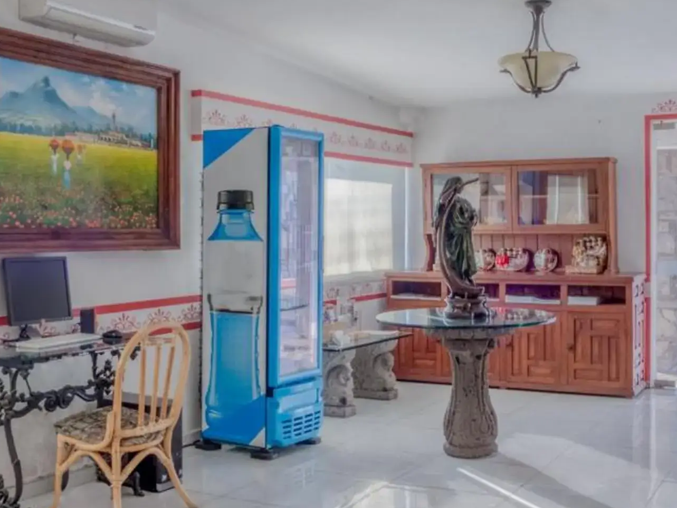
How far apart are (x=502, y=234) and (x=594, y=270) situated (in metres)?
0.94

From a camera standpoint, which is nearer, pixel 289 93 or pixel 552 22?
pixel 552 22

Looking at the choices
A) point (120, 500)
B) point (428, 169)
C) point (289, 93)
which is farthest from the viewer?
point (428, 169)

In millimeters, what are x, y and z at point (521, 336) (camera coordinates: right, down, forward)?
(1586, 714, 8005)

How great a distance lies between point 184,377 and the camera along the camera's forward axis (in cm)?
443

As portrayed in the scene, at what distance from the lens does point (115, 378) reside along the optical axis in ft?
13.5

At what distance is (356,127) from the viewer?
8124mm

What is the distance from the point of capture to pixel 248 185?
226 inches

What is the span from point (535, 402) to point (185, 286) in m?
3.21

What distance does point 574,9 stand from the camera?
219 inches

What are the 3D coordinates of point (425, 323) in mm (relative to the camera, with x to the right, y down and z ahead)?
(515, 410, 5475)

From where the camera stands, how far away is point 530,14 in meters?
5.72

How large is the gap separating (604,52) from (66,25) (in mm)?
3880

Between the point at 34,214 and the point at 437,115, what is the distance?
17.3 ft

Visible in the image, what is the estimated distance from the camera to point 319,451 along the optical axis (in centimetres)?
582

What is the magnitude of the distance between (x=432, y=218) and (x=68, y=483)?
480cm

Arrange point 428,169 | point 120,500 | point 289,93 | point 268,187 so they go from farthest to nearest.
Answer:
point 428,169 → point 289,93 → point 268,187 → point 120,500

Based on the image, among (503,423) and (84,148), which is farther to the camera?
(503,423)

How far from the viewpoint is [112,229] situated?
516cm

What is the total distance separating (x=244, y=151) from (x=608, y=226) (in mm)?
3882

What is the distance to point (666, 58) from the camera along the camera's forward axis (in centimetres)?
686

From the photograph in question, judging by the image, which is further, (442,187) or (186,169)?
(442,187)

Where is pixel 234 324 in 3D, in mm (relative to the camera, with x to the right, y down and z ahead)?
(-649, 438, 5763)
